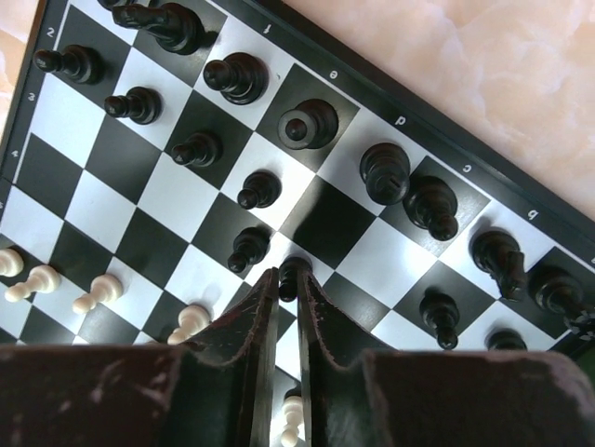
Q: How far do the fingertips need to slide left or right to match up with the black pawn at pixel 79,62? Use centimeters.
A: 8.8cm to the left.
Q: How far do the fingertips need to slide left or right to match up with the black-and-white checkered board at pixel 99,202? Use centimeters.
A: 9.4cm to the left.
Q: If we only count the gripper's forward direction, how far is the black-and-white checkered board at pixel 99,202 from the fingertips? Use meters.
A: 0.044m.
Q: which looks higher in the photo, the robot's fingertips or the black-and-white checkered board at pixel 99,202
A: The black-and-white checkered board at pixel 99,202.
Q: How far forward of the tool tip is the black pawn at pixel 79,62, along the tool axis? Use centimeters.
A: 7.0cm.
